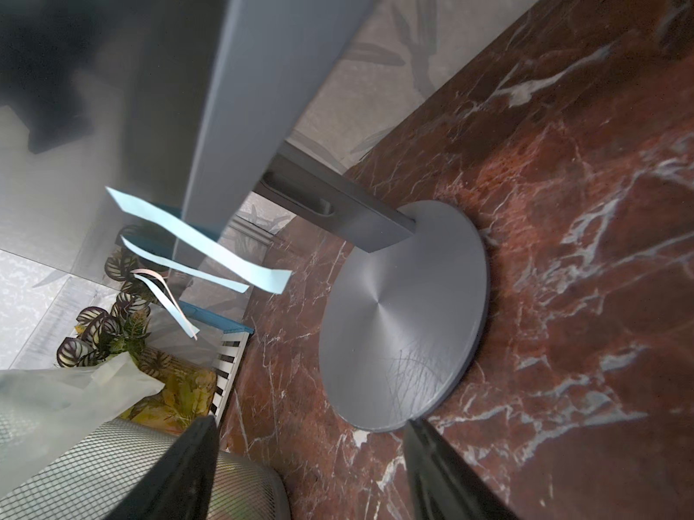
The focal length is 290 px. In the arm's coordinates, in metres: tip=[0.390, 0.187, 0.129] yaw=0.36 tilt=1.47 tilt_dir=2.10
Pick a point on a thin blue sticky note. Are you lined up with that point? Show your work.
Thin blue sticky note: pixel (131, 204)
Going straight down, the gripper lands at: (534, 501)
Error right in the image ≈ -0.002 m
Error up in the image ≈ 0.062 m
Image right, in the arm's axes = (cos(yaw), sin(yaw)) = (cos(0.36), sin(0.36)) = (0.936, 0.352)
Image up, in the arm's axes = (-sin(yaw), cos(yaw)) = (-0.352, 0.936)
Move = error right × image right + error up × image up = -0.002 × (0.936, 0.352) + 0.062 × (-0.352, 0.936) = (-0.024, 0.057) m
Target = tip + move = (0.390, 0.187) + (-0.024, 0.057) = (0.366, 0.244) m
Length of the move = √((-0.024)² + 0.057²) = 0.062 m
Lined up (within 0.02 m)? 0.062 ≥ 0.02, so no
